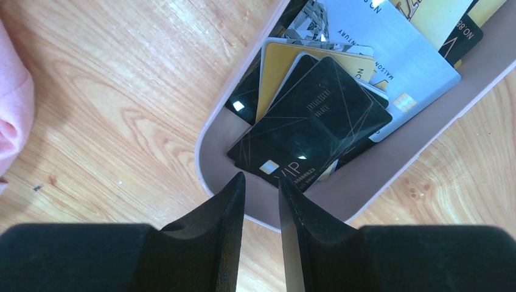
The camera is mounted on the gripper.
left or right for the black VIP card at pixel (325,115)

Right!

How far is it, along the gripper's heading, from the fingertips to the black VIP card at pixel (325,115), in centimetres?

About 1.8 centimetres, forward only.

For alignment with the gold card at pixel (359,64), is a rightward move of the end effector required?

yes

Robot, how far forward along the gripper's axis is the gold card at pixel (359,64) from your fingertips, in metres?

About 0.033 metres, forward only.

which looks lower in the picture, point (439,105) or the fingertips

In the picture, the fingertips appear lower than point (439,105).

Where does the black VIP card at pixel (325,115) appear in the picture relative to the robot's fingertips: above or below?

The black VIP card at pixel (325,115) appears above the robot's fingertips in the picture.

